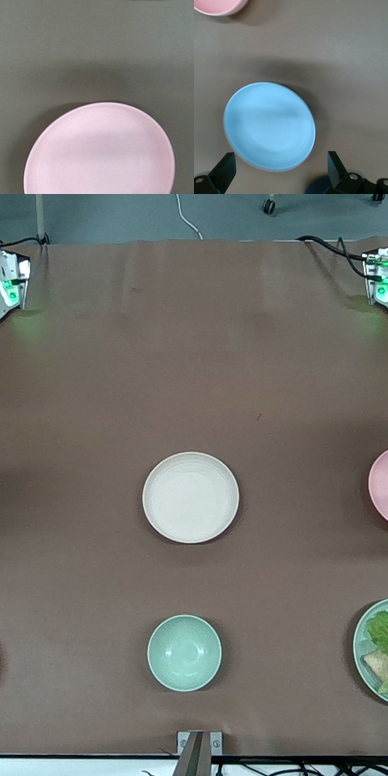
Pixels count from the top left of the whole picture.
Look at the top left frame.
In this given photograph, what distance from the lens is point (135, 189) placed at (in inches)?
17.01

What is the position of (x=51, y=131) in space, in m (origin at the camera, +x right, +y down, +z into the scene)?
(-0.056, 0.043, 0.381)

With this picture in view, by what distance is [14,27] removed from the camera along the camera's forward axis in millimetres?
368

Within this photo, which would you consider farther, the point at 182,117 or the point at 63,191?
the point at 182,117

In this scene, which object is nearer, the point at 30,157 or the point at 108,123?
the point at 30,157

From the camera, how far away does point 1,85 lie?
0.373 metres

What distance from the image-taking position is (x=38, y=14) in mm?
373

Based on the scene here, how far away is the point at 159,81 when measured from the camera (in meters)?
0.423

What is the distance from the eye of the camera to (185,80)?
0.431 metres

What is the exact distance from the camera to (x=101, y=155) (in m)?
0.415

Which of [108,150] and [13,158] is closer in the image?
[13,158]

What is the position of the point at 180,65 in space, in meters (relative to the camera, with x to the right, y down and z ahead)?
(0.113, -0.042, 0.426)

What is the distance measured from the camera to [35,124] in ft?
1.281

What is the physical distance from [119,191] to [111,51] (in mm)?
192

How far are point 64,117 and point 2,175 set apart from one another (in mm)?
111

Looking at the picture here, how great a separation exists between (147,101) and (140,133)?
0.044 m

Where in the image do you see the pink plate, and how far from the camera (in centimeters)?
(100,173), 41.8 centimeters

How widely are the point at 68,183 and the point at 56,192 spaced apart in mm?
21
